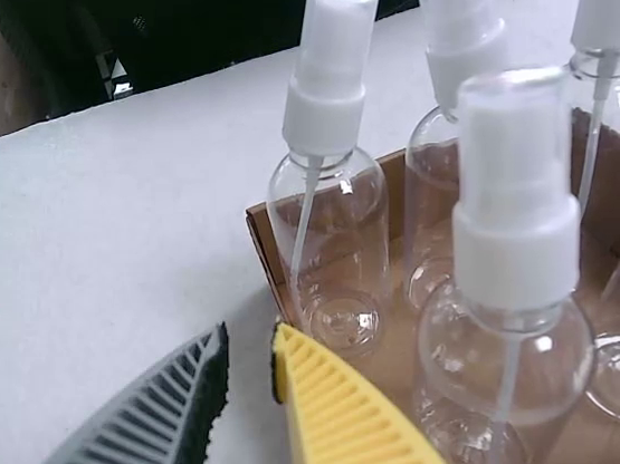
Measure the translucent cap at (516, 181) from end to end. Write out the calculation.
True span: about 4.4 cm
Edge pixels: (516, 70), (516, 309)
Span in pixels = 309 - 70 = 239 px
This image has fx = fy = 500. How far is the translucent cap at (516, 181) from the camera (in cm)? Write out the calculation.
Distance = focal length * true span / span in pixels = 500 * 4.4 / 239 = 9.2 cm
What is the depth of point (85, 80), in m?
1.56
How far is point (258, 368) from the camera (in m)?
0.23
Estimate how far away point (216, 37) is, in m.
0.50
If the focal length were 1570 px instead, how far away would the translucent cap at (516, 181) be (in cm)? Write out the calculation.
Distance = focal length * true span / span in pixels = 1570 * 4.4 / 239 = 28.9 cm
